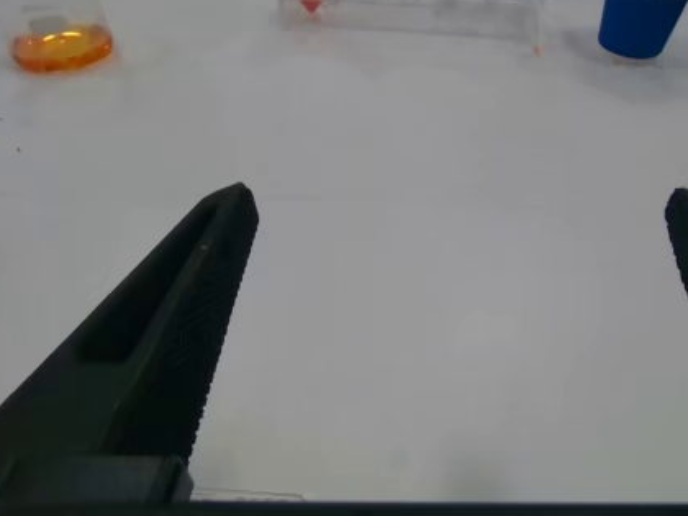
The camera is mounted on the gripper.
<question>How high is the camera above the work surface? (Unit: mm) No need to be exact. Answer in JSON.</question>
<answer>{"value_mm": 226}</answer>
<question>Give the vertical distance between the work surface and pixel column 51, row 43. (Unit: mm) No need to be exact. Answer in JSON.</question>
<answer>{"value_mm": 24}</answer>
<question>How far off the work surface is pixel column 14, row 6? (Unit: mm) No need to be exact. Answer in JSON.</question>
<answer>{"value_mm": 52}</answer>
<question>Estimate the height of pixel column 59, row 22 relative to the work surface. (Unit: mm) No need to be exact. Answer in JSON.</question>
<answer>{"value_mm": 38}</answer>
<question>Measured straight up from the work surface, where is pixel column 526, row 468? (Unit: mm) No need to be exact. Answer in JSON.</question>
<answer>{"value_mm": 0}</answer>
